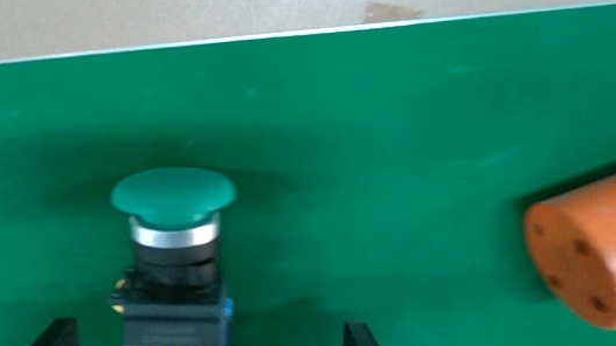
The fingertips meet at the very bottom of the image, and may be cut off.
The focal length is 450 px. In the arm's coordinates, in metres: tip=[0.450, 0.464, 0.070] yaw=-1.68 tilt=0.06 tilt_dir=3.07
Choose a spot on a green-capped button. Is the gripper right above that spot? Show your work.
Green-capped button: at (173, 284)
Going straight down, the gripper lands at: (215, 332)
Offset right in the image ≈ -0.011 m
Offset up in the image ≈ 0.027 m
Image right, in the arm's axes = (cos(yaw), sin(yaw)) = (cos(-1.68), sin(-1.68)) = (-0.109, -0.994)
Image up, in the arm's axes = (-sin(yaw), cos(yaw)) = (0.994, -0.109)
Move = offset right · image right + offset up · image up = -0.011 · (-0.109, -0.994) + 0.027 · (0.994, -0.109) = (0.028, 0.008) m
Goal = tip + move = (0.450, 0.464) + (0.028, 0.008) = (0.478, 0.472) m
Length of the move = √(0.028² + 0.008²) = 0.029 m
Lined up (within 0.02 m)? 0.029 ≥ 0.02, so no
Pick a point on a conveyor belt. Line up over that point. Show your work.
Conveyor belt: at (394, 237)
Going straight down, the gripper lands at: (215, 332)
Offset right in the image ≈ 0.066 m
Offset up in the image ≈ 0.031 m
Image right, in the arm's axes = (cos(yaw), sin(yaw)) = (cos(-1.68), sin(-1.68)) = (-0.109, -0.994)
Image up, in the arm's axes = (-sin(yaw), cos(yaw)) = (0.994, -0.109)
Move = offset right · image right + offset up · image up = 0.066 · (-0.109, -0.994) + 0.031 · (0.994, -0.109) = (0.024, -0.069) m
Goal = tip + move = (0.450, 0.464) + (0.024, -0.069) = (0.474, 0.395) m
Length of the move = √(0.024² + (-0.069)²) = 0.073 m
Already lined up (within 0.02 m)? 0.073 ≥ 0.02, so no
